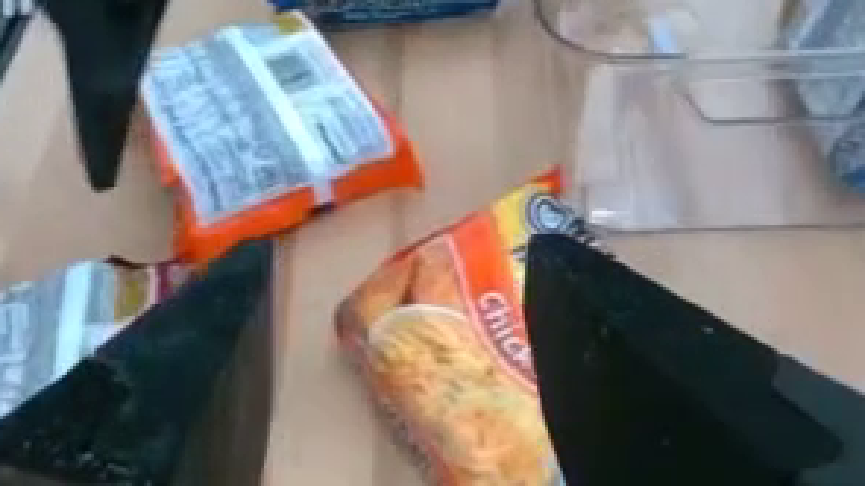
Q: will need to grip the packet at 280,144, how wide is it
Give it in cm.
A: 10.0 cm.
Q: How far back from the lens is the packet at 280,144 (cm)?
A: 42.7 cm.
